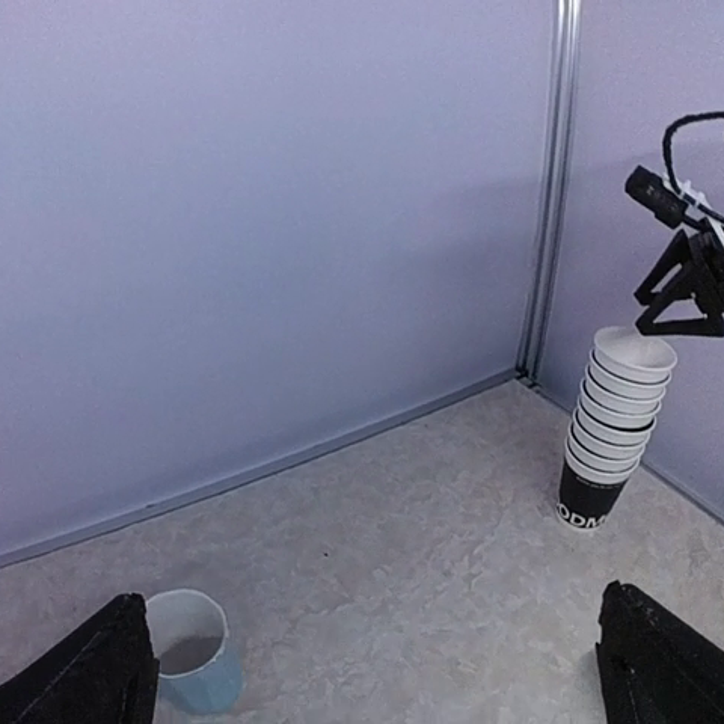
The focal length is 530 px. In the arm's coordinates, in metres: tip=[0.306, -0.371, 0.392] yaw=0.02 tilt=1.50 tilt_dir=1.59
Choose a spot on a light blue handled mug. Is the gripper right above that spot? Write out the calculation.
Light blue handled mug: at (201, 671)
Going straight down, the gripper lands: below the image
Offset right in the image ≈ -0.119 m
Offset up in the image ≈ 0.119 m
Image right, in the arm's axes = (cos(yaw), sin(yaw)) = (cos(0.02), sin(0.02)) = (1.000, 0.020)
Image up, in the arm's axes = (-sin(yaw), cos(yaw)) = (-0.020, 1.000)
Move = offset right * image right + offset up * image up = -0.119 * (1.000, 0.020) + 0.119 * (-0.020, 1.000) = (-0.121, 0.117) m
Goal = tip + move = (0.306, -0.371) + (-0.121, 0.117) = (0.185, -0.254) m
Length of the move = sqrt((-0.121)^2 + 0.117^2) = 0.168 m
Lined up (within 0.02 m)? 0.168 >= 0.02, so no
